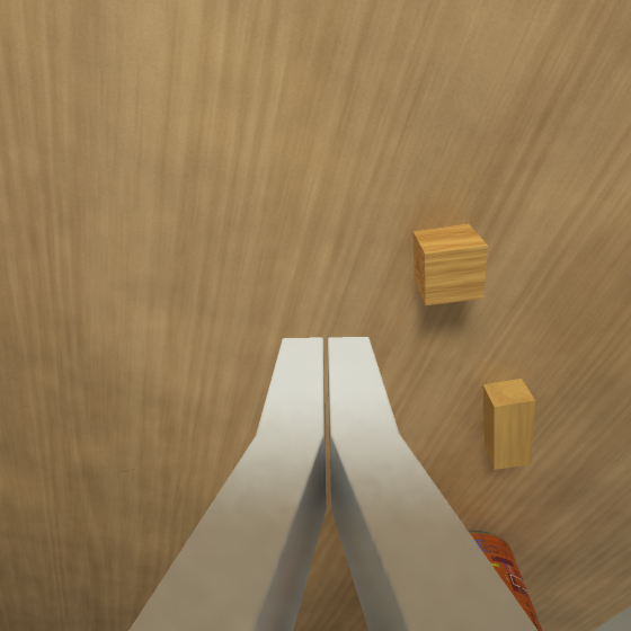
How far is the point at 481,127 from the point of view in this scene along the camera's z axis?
0.17 meters

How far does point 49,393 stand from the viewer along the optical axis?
0.835ft

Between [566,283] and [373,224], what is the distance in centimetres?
10.6

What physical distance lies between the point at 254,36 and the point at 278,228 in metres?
0.08

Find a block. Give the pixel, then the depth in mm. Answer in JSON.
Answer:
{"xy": [450, 264], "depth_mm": 176}

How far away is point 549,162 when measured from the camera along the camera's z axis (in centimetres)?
17.8

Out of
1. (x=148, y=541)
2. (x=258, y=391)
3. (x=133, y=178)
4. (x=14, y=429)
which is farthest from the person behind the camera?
(x=148, y=541)

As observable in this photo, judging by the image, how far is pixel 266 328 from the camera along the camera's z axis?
227 mm

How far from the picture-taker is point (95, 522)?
32.9 cm

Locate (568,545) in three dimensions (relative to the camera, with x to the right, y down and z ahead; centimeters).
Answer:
(21.1, 19.3, 34.2)

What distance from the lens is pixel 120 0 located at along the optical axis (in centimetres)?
14.9

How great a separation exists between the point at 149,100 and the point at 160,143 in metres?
0.02

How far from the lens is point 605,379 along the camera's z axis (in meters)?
0.24

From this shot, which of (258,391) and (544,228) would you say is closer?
(544,228)

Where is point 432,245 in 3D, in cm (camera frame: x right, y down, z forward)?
(5.1, -3.1, 18.0)

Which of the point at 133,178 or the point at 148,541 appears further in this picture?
the point at 148,541

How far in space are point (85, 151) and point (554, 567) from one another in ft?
1.52

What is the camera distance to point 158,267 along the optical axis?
20.7 centimetres
